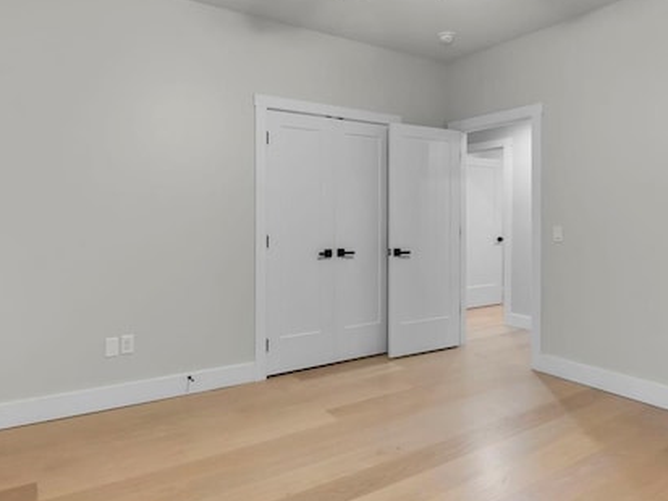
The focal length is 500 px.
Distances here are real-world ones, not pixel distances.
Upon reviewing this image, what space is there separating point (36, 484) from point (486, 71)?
13.7 feet

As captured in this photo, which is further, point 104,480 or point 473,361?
point 473,361

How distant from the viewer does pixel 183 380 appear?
348 cm

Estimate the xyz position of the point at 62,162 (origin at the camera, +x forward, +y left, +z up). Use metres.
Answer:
(3.04, 1.63, 0.54)

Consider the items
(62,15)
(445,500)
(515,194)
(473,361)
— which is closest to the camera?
(445,500)

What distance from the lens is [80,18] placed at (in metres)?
3.03

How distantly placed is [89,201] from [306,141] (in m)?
1.60

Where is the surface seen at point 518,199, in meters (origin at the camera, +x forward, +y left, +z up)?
(5.67, -2.16, 0.60)

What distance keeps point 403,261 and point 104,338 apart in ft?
7.69

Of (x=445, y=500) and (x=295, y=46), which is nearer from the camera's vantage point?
(x=445, y=500)

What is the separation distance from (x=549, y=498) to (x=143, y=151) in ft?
9.76

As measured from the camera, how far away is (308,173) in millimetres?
3914

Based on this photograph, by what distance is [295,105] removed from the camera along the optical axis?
12.4 feet

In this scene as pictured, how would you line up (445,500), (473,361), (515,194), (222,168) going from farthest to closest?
(515,194), (473,361), (222,168), (445,500)

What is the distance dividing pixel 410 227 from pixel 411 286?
0.52 m

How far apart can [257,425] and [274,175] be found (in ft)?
5.83

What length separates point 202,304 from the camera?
11.6 feet

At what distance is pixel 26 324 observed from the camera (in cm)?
301

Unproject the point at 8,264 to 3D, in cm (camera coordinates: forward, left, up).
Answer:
(294, 185, -7)

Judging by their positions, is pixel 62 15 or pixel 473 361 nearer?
pixel 62 15

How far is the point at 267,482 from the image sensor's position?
7.67 feet

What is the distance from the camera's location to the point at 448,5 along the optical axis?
332cm

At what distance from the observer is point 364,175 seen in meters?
4.20
